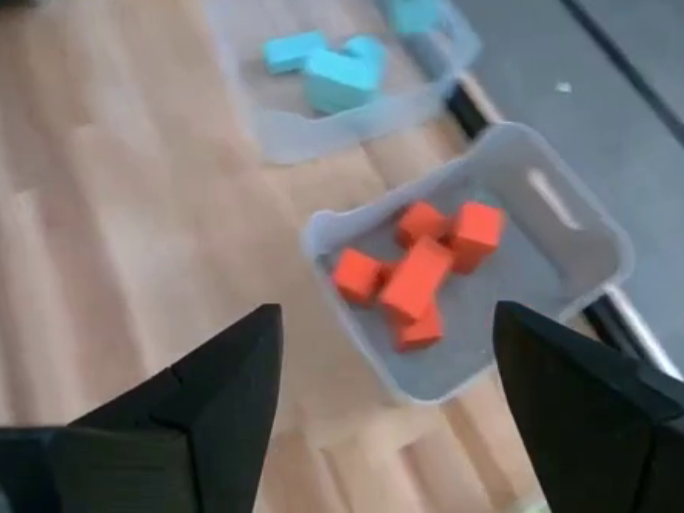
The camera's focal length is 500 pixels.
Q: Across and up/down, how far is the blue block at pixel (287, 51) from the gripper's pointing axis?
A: 6.8 centimetres left, then 5.4 centimetres up
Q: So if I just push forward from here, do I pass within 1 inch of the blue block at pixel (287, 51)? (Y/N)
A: N
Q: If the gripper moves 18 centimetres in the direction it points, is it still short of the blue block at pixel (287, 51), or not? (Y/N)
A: Y
